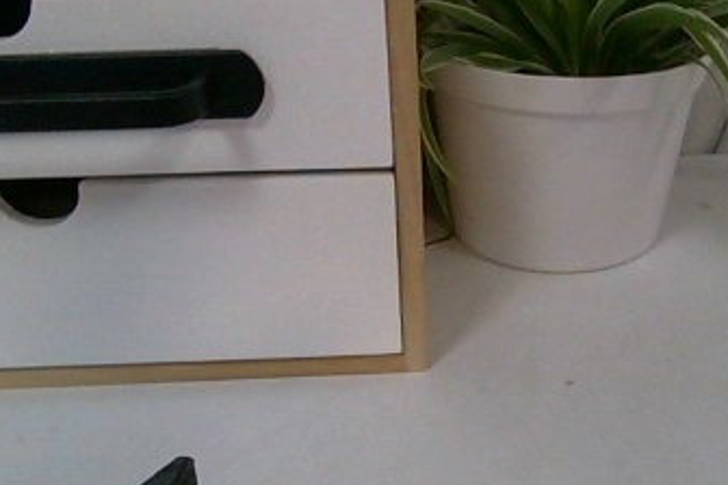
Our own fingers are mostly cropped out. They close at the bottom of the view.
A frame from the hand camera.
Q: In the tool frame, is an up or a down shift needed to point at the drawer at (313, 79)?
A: Down
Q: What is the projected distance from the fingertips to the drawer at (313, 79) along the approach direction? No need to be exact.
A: 28 centimeters
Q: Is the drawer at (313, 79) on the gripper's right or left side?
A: Left
